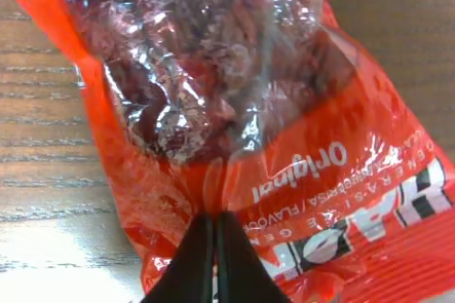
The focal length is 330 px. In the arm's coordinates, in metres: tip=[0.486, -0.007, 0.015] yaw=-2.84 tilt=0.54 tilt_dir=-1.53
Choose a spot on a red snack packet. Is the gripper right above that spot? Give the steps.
Red snack packet: pixel (255, 123)
Spot straight below the gripper: (198, 220)
Error right in the picture ≈ 0.017 m
Error up in the picture ≈ 0.034 m
Picture right, in the arm's axes = (cos(yaw), sin(yaw)) = (cos(-2.84), sin(-2.84)) = (-0.955, -0.297)
Picture up, in the arm's axes = (-sin(yaw), cos(yaw)) = (0.297, -0.955)
Move = error right × picture right + error up × picture up = 0.017 × (-0.955, -0.297) + 0.034 × (0.297, -0.955) = (-0.006, -0.038) m
New position = tip + move = (0.486, -0.007) + (-0.006, -0.038) = (0.480, -0.045) m
Length of the move = √((-0.006)² + (-0.038)²) = 0.038 m
Lined up (within 0.02 m)? 0.038 ≥ 0.02, so no
